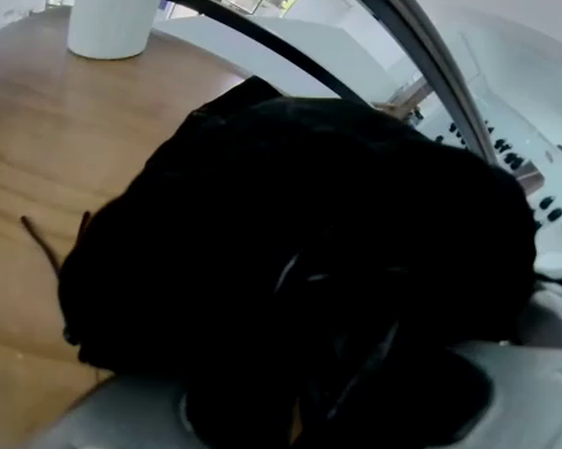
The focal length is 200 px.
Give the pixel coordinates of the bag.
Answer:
(294, 207)

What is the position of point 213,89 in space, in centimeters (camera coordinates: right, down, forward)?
(-9.2, -17.0, 23.4)

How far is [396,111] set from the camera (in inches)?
68.06

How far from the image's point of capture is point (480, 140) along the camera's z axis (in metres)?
0.451

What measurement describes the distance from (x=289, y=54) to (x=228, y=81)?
193mm

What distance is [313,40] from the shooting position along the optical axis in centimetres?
128.1

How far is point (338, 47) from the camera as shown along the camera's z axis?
1.329 meters

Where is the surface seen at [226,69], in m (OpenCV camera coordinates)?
(-0.098, -0.243, 0.280)

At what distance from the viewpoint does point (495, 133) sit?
1.951 metres

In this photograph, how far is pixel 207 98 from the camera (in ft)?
0.711

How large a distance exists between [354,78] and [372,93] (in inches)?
10.02

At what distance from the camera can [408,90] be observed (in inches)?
63.68

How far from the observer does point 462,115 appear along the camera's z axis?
40.0 cm
